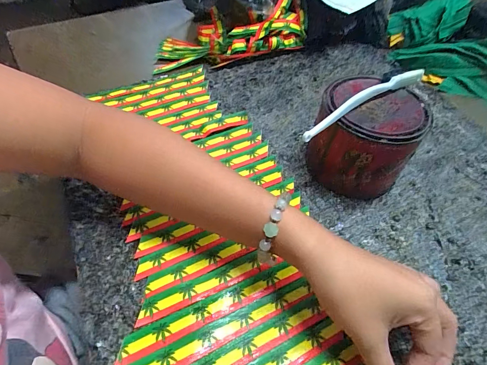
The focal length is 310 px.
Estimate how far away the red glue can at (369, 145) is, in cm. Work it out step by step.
Endpoints: (380, 78), (337, 193)
Actual span: about 13.2 cm
Apparent span = sqrt((380 - 337)^2 + (193 - 78)^2) = 123 px
Depth = focal length * actual span / apparent span = 310 * 13.2 / 123 = 33.3 cm
